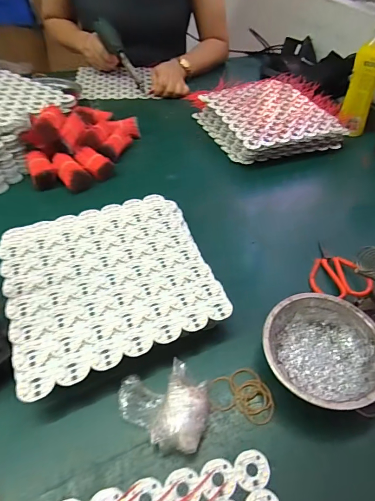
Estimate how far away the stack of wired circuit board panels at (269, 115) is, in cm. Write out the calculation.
Edge pixels: (202, 129), (338, 105)
True size ~ 29.8 cm
Apparent size = sqrt((338 - 202)**2 + (129 - 105)**2) = 138 px
Focal length ~ 340 px
Distance from the camera = focal length * true size / apparent size = 340 * 29.8 / 138 = 73.4 cm
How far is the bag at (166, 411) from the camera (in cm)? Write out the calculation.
Edge pixels: (175, 357), (175, 451)
True size ~ 8.8 cm
Apparent size = 451 - 357 = 94 px
Distance from the camera = focal length * true size / apparent size = 340 * 8.8 / 94 = 31.8 cm
